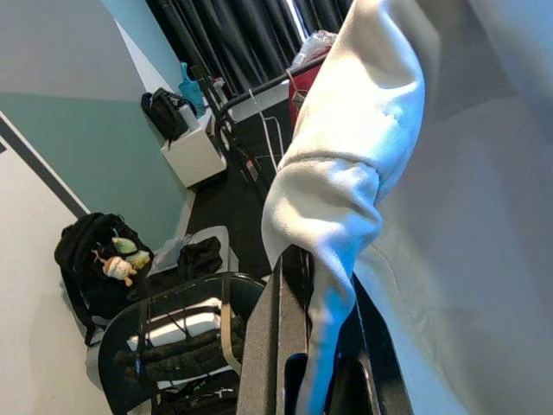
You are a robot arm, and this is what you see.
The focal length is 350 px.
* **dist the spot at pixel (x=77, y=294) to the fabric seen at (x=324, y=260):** 127.1 cm.
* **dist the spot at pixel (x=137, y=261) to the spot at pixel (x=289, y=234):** 119.6 cm.
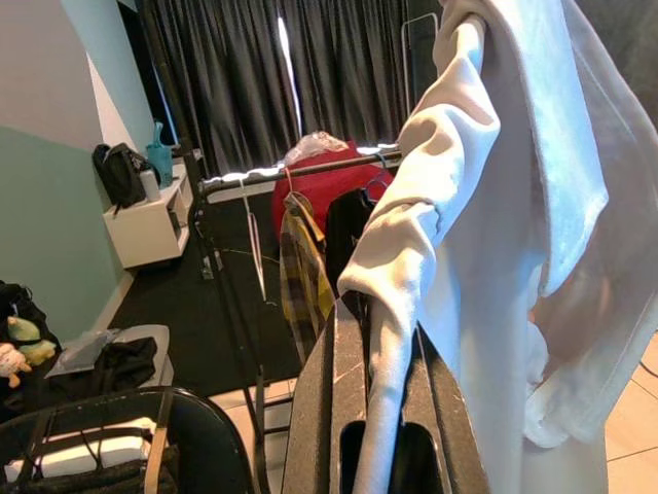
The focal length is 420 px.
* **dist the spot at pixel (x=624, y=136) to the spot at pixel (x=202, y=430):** 61.2 cm.
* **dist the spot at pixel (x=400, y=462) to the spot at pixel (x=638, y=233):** 18.3 cm.
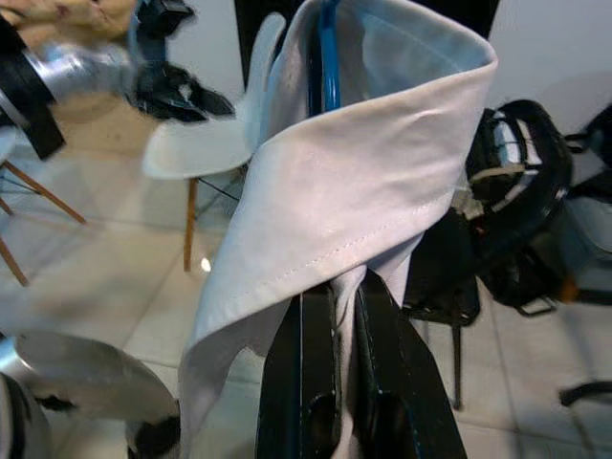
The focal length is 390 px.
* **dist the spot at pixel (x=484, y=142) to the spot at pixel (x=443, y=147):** 72.5 cm.
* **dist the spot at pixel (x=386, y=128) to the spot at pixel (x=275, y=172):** 2.7 cm.
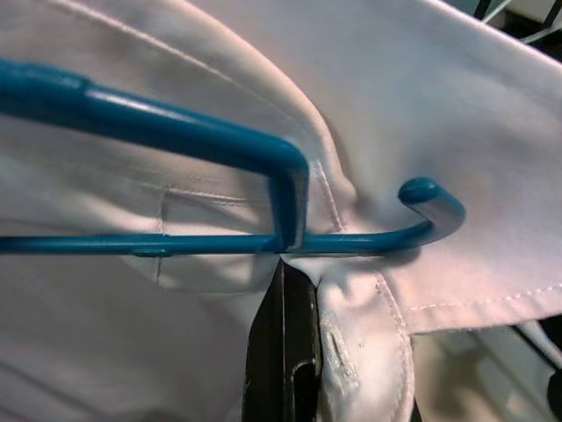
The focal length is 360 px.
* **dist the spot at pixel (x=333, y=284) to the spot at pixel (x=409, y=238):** 2.2 cm.
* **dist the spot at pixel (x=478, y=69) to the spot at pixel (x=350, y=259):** 5.2 cm.
